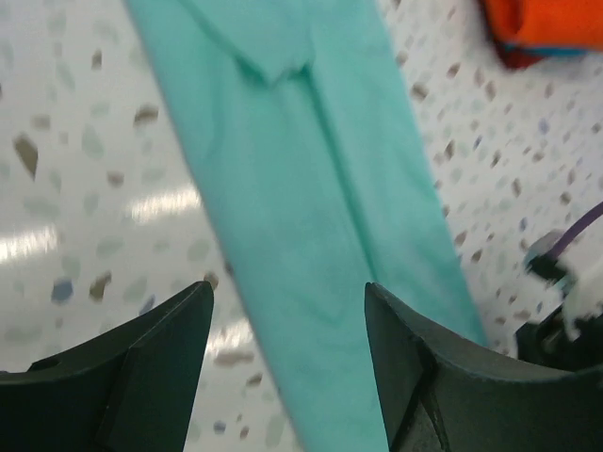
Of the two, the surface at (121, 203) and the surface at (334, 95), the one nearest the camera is the surface at (121, 203).
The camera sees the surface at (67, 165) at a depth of 0.254 meters.
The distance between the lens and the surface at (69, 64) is 0.260 meters.
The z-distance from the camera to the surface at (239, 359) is 0.294 meters.
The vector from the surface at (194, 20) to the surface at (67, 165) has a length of 0.155 meters.
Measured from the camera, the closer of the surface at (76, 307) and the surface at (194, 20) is the surface at (76, 307).
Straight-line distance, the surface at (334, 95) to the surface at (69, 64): 0.218 meters.
